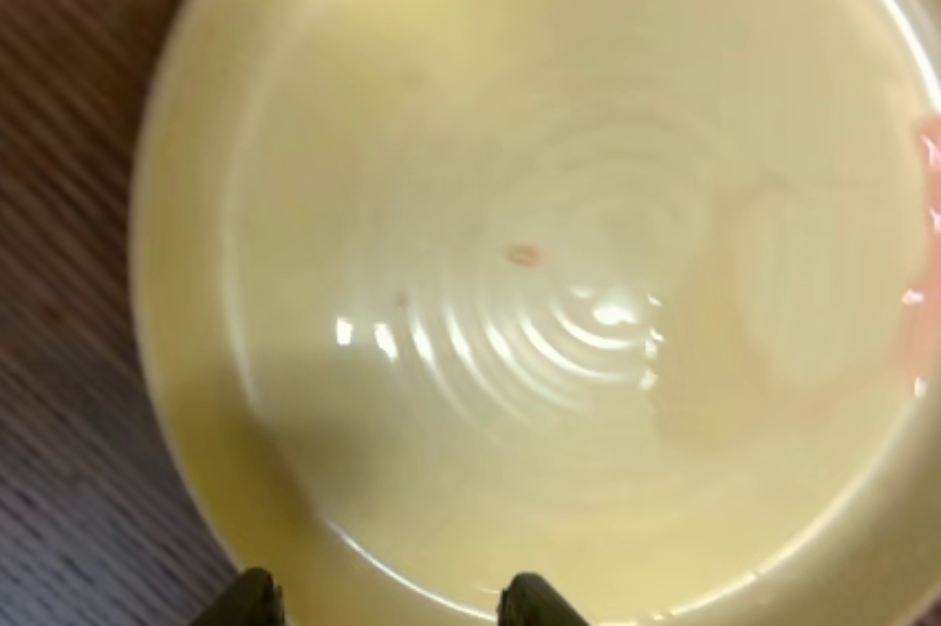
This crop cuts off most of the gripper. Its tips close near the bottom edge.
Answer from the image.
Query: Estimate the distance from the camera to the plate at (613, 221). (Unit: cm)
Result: 14.8
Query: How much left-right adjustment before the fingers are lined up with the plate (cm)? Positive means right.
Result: +4.6
